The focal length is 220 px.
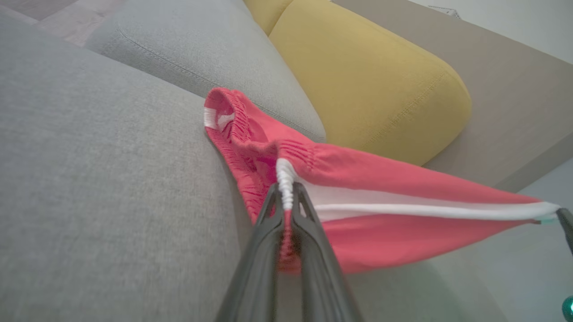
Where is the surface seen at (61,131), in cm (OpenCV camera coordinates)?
(-13.3, -2.3, 12.3)

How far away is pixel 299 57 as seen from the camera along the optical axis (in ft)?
3.189

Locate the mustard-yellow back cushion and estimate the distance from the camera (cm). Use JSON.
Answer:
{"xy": [367, 80], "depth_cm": 64.3}

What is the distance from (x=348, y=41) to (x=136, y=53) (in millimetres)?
677

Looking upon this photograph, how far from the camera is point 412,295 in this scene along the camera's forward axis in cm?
22.8

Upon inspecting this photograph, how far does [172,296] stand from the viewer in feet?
0.337

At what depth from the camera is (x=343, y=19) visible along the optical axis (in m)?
0.848

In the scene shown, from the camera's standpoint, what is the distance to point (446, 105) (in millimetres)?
556

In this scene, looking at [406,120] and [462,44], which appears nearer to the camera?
[406,120]

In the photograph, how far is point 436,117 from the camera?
0.571 metres

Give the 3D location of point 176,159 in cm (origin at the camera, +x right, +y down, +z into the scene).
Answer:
(-8.2, -0.8, 16.3)

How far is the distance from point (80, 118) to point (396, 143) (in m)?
0.647

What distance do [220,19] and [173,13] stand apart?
21.5 centimetres

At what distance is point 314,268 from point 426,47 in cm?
111.5

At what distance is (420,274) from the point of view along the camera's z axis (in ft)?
0.895

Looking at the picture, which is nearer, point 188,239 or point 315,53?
point 188,239

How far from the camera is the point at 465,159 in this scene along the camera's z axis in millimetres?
661

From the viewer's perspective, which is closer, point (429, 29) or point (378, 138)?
point (378, 138)
